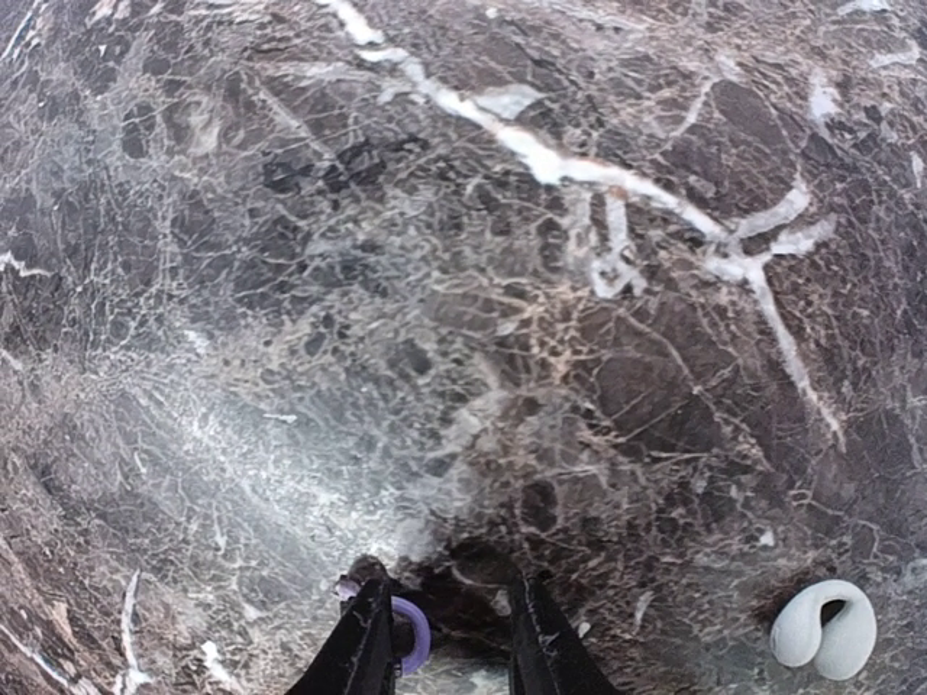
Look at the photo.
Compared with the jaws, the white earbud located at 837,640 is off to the right.
